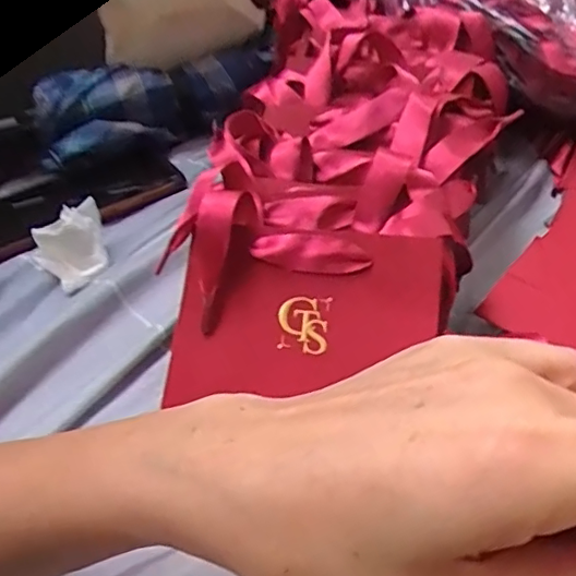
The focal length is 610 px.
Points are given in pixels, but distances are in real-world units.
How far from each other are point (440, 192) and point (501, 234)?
0.111m

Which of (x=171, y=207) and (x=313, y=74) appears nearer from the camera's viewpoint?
(x=313, y=74)

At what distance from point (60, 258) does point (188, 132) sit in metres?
0.187

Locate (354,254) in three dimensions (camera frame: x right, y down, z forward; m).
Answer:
(0.035, -0.018, 0.326)

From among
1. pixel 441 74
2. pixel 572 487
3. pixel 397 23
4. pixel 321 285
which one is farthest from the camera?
pixel 397 23

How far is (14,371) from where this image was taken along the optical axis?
367 millimetres

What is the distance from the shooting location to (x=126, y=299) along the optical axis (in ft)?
1.349

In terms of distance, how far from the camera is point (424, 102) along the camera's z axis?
0.390 metres

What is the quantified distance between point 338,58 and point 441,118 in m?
0.095

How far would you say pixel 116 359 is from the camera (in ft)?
1.254

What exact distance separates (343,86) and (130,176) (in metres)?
0.206

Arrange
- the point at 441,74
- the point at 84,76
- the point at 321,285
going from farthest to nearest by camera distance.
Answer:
the point at 84,76
the point at 441,74
the point at 321,285

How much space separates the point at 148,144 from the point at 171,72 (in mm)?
79

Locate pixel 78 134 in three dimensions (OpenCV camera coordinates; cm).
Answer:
(-17.7, -12.9, 51.2)

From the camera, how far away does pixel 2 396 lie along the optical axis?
0.363 m

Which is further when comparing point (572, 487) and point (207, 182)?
point (207, 182)

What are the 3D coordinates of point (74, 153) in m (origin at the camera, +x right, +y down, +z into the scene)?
(-0.178, -0.113, 0.509)

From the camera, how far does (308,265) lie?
1.090 ft

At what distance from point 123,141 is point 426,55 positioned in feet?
0.877

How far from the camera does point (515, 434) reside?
118 mm

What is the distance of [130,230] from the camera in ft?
1.542

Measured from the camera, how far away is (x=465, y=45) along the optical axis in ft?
1.532

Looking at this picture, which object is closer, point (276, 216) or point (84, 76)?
point (276, 216)
